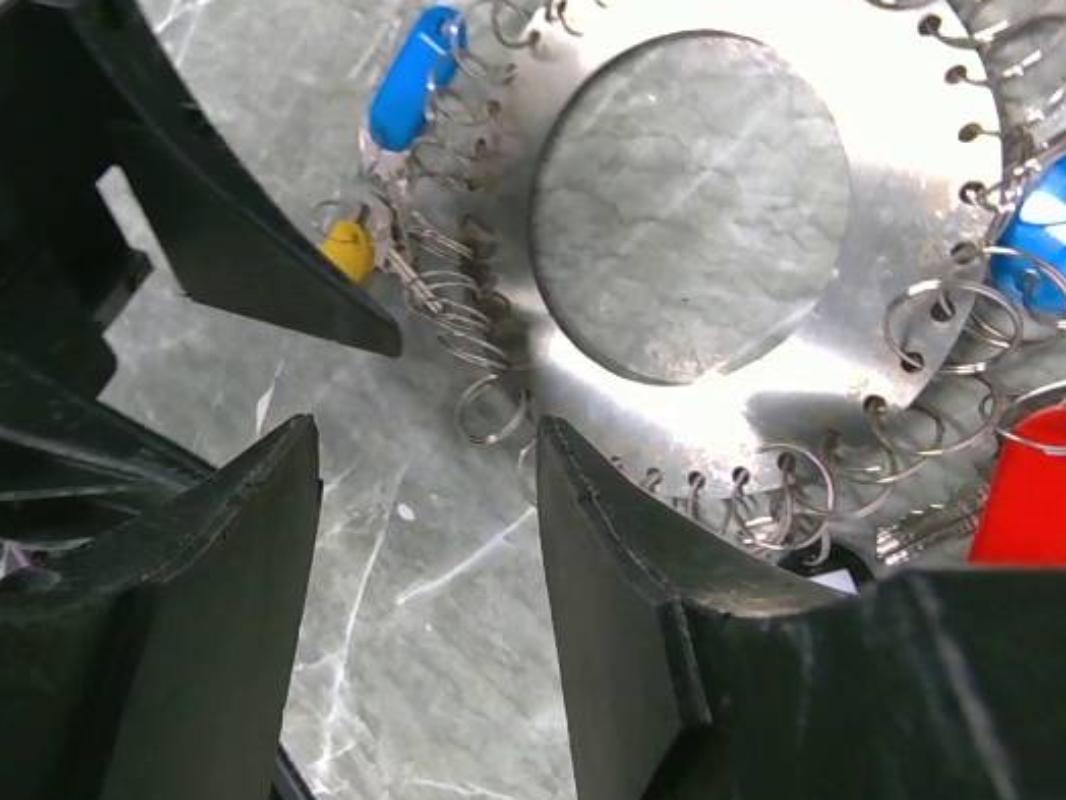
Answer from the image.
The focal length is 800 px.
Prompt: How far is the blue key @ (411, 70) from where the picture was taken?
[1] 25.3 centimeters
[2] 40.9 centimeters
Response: [1] 25.3 centimeters

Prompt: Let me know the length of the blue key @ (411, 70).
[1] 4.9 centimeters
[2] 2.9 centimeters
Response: [1] 4.9 centimeters

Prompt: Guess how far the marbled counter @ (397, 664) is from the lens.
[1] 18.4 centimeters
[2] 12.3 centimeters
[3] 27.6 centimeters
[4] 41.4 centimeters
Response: [3] 27.6 centimeters

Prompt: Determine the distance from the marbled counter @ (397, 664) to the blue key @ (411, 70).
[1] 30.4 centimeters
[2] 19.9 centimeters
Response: [2] 19.9 centimeters

